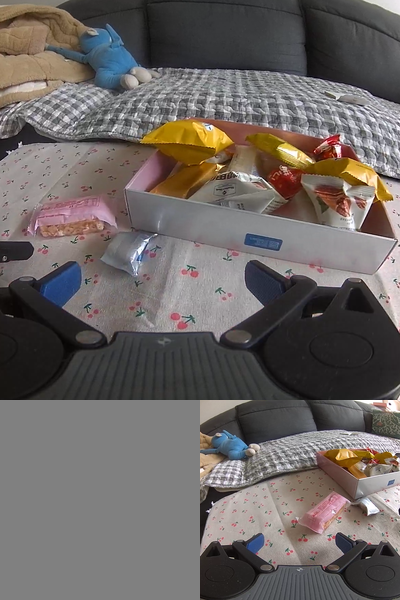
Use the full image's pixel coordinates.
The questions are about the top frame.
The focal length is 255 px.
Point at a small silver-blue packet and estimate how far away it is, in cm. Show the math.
Position in the image: (128, 248)
Edges: (112, 239), (143, 254)
Apparent span = √((143 - 112)² + (254 - 239)²) = 34 px
True span ≈ 3.0 cm
Depth = focal length · true span / apparent span = 255 · 3.0 / 34 = 22.5 cm
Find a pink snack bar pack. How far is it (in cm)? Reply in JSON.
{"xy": [73, 216], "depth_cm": 24.1}
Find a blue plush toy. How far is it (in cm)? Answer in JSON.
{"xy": [111, 58], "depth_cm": 64.8}
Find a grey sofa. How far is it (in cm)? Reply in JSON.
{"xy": [219, 24], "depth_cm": 68.3}
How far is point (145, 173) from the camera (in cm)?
25.5
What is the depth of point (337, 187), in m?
0.183
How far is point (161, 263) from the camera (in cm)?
21.2
